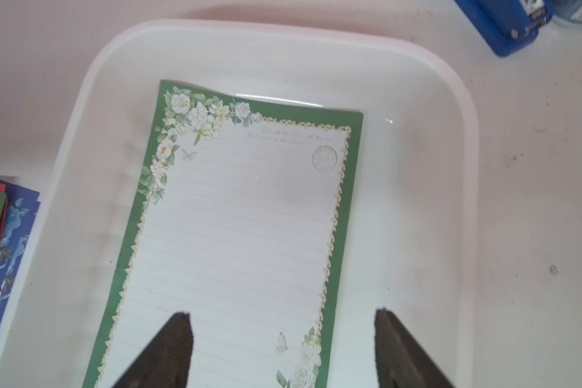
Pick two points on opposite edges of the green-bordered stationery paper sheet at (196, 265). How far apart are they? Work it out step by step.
Actual size ≈ 17.4 cm
Edges: (120, 253), (337, 288)
Apparent size = √((337 - 120)² + (288 - 253)²) = 220 px
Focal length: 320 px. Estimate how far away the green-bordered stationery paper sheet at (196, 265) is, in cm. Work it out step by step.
Depth = focal length × actual size / apparent size = 320 × 17.4 / 220 = 25.3 cm
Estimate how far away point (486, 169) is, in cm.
23.9
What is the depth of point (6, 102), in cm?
31.7
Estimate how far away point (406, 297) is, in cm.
21.8
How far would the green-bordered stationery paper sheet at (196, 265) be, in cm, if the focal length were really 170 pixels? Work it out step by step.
Depth = focal length × actual size / apparent size = 170 × 17.4 / 220 = 13.4 cm
